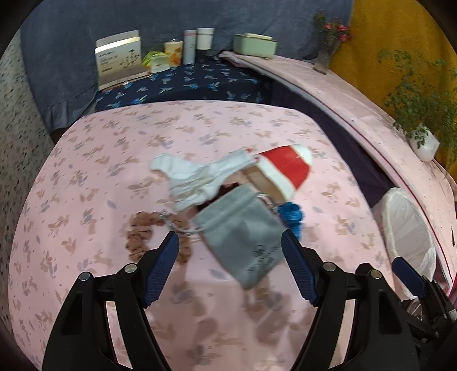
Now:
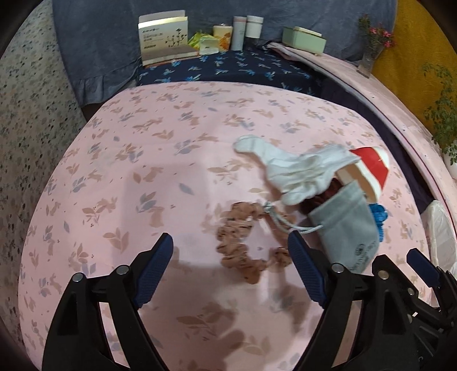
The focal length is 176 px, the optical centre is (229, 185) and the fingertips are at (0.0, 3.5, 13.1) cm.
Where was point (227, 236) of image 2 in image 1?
[131, 238]
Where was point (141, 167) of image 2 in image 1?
[85, 189]
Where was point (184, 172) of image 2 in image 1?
[111, 191]
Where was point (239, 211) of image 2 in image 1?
[138, 219]
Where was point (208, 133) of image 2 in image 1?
[132, 156]
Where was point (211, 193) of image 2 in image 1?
[127, 206]
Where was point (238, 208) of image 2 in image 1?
[138, 217]
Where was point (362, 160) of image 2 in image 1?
[270, 161]
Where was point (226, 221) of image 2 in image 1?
[132, 227]
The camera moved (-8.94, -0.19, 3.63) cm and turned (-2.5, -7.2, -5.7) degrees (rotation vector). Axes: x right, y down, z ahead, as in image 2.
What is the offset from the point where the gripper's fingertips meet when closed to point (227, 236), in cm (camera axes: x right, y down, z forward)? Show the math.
Match in image 1: (131, 238)
Lens distortion: too large to triangulate
Depth by eye ≈ 14.8 cm
Right of the camera = (x - centre x) · depth / focal length = (227 - 229) · 14.8 / 176 = -0.2 cm
Down from the camera = (y - centre y) · depth / focal length = (236 - 185) · 14.8 / 176 = 4.3 cm
From the fingertips = (right, down, depth) - fingertips = (-0.2, 4.3, 14.8) - (0.0, 3.5, 13.1) = (-0.2, 0.8, 1.7) cm
Between the fingers? maybe
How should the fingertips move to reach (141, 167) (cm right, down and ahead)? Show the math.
Match in image 1: (85, 189)
Lens distortion: too large to triangulate
Depth by eye ≈ 20.0 cm
Right of the camera ≈ -11.0 cm
Down from the camera ≈ -2.2 cm
From the fingertips = (right, down, depth) - fingertips = (-11.0, -2.2, 20.0) - (0.0, 3.5, 13.1) = (-11.0, -5.7, 6.9) cm
Between the fingers? no
